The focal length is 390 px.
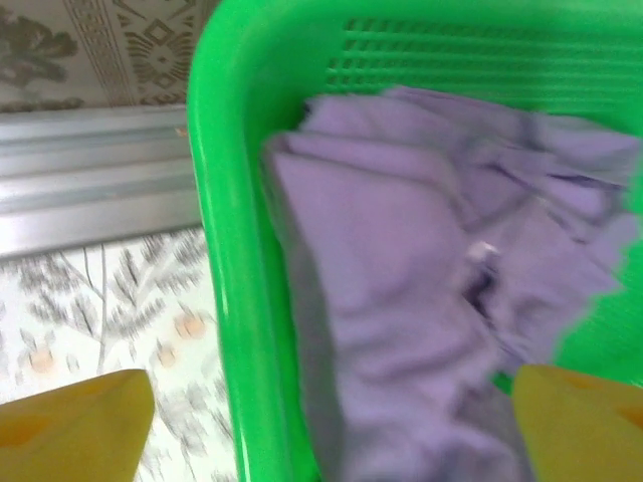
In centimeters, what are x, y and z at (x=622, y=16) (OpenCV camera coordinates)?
(14.1, -10.7, 18.4)

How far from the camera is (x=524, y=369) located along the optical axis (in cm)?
8.9

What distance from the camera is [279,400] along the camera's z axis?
4.90 inches

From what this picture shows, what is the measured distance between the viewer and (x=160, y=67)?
208mm

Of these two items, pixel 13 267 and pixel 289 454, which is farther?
pixel 13 267

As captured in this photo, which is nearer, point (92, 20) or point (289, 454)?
point (289, 454)

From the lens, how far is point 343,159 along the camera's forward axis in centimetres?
17.6

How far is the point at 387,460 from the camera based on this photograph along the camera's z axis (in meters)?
0.18

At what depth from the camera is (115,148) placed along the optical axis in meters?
0.21

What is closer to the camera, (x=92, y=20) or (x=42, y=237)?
(x=92, y=20)

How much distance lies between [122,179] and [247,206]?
0.374ft

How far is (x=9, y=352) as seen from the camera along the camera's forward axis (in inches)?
7.04

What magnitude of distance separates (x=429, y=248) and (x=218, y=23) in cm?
12.6

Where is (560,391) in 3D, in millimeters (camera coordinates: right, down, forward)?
(46, 29, 76)

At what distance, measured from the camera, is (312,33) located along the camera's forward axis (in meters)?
0.14

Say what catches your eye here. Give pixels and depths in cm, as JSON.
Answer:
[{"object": "metal frame rail", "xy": [89, 171], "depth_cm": 19.8}, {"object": "lavender t-shirt", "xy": [402, 301], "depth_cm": 18.0}]

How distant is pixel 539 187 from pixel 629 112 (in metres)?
0.12

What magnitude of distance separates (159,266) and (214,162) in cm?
10.4
